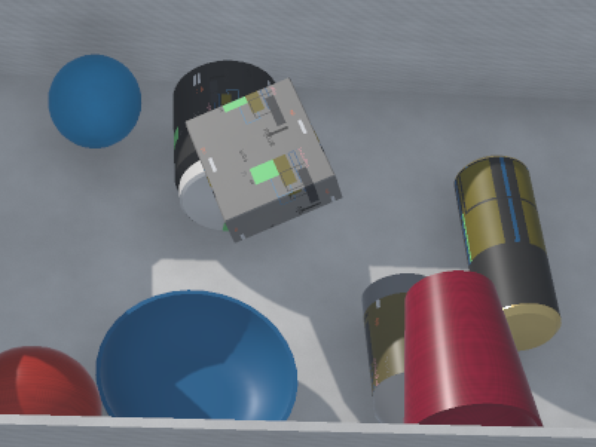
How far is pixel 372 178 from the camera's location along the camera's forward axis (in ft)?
3.443

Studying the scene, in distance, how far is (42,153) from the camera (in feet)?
3.341

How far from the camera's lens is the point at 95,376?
871 millimetres

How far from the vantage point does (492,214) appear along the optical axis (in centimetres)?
97.9

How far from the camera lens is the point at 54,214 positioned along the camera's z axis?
38.82 inches

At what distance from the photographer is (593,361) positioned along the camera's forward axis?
0.978 meters

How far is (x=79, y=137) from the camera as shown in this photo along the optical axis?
99.4cm

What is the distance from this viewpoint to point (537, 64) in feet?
3.590

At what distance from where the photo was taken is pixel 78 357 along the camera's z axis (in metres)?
0.918
